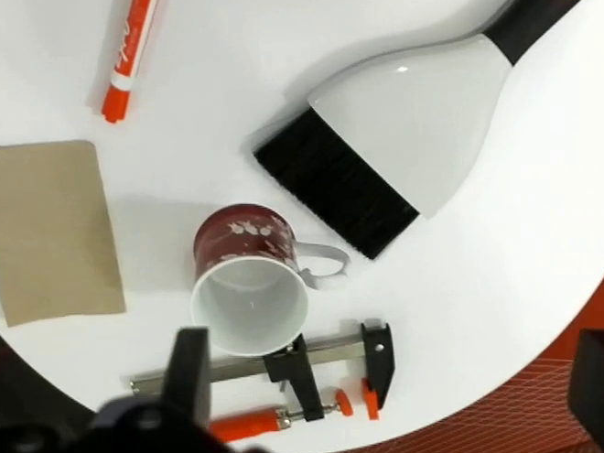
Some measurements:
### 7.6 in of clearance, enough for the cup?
yes

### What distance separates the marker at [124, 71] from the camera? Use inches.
19.5 in

